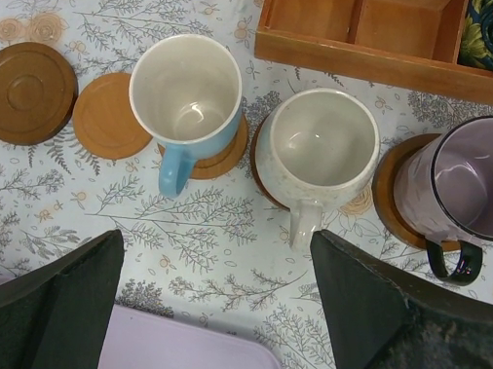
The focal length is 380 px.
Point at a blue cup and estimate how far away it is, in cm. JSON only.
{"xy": [186, 80], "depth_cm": 33.1}
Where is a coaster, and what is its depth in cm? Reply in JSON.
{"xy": [25, 86], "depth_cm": 39.4}
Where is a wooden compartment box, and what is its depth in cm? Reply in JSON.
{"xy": [359, 17], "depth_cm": 33.9}
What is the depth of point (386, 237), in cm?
35.2
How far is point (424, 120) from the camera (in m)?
0.364
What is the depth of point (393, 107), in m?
0.368
